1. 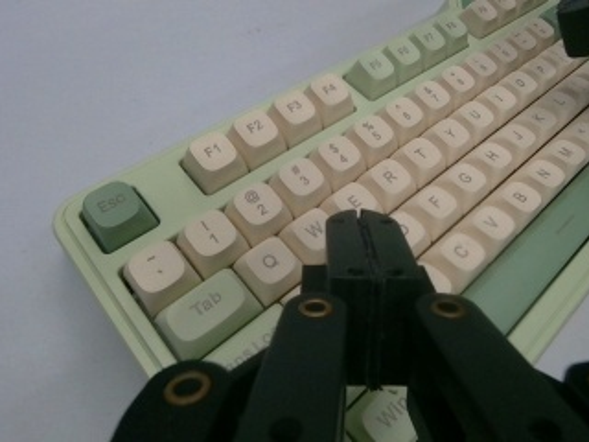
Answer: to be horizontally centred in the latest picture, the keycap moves right.
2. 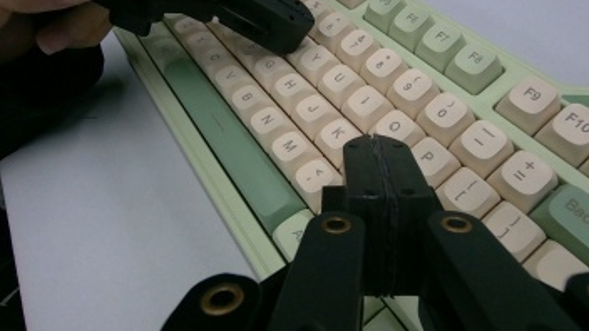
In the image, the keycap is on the right.
